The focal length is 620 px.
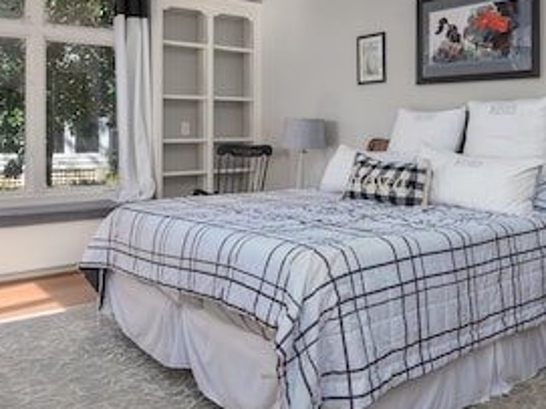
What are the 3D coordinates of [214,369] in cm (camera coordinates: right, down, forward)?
(-23, 68, 272)

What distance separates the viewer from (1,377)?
3.20 m

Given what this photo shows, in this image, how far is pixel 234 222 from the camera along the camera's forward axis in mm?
2937

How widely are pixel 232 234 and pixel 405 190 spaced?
113 cm

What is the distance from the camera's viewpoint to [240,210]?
334cm

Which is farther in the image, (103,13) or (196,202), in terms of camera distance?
(103,13)

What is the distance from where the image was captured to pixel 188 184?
6.07 m

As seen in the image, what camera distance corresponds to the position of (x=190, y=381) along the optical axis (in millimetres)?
3046

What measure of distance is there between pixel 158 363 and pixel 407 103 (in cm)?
250

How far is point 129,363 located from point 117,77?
288cm

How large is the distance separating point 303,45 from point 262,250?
3535 millimetres

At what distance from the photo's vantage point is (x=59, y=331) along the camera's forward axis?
3858mm

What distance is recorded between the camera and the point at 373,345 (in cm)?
221

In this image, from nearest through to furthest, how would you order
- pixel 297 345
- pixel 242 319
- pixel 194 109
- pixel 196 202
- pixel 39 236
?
pixel 297 345
pixel 242 319
pixel 196 202
pixel 39 236
pixel 194 109

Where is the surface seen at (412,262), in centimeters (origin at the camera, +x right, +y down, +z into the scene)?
(54, 22, 235)

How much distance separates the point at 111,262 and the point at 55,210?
1722 mm

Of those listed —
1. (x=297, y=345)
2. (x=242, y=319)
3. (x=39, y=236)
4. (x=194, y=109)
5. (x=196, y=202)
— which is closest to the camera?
(x=297, y=345)

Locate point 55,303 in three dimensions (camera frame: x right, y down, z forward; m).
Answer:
(-1.43, 0.64, 4.47)

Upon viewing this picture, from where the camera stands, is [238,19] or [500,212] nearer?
[500,212]

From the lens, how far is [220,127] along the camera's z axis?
244 inches

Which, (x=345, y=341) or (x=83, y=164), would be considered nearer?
(x=345, y=341)

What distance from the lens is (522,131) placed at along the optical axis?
3.41 m

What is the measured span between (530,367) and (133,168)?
147 inches
